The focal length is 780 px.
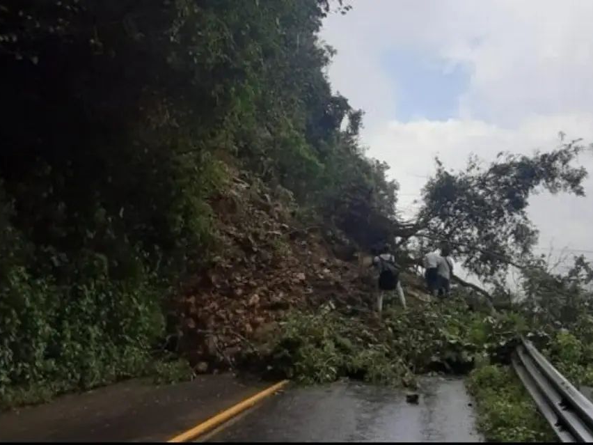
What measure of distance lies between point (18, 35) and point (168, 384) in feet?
19.5

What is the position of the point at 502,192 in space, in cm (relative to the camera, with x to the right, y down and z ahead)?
(658, -95, 2465)

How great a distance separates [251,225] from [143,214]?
5573mm

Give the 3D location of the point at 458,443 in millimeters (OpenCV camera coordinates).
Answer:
(1547, 2116, 7398)

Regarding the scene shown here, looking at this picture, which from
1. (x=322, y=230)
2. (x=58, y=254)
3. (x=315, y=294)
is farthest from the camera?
(x=322, y=230)

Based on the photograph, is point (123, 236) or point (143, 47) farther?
point (123, 236)

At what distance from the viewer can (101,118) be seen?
1269 cm

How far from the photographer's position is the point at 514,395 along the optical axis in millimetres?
11068

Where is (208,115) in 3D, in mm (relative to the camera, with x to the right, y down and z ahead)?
(-1523, -1855, 13481)

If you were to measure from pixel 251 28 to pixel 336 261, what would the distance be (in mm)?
9523

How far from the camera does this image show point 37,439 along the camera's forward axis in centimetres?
769

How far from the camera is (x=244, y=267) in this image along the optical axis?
60.8 feet

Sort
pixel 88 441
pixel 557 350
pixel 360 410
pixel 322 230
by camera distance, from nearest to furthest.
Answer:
1. pixel 88 441
2. pixel 360 410
3. pixel 557 350
4. pixel 322 230

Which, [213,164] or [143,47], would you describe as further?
[213,164]

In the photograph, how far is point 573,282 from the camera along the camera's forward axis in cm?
1822

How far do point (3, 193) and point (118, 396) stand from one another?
3327 millimetres

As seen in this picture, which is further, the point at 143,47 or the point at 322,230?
the point at 322,230

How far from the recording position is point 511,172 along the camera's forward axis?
2458cm

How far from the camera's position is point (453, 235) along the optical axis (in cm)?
2497

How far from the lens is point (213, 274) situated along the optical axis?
56.2 feet

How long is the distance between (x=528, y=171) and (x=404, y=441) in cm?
1824

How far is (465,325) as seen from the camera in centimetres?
1716

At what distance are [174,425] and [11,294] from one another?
130 inches
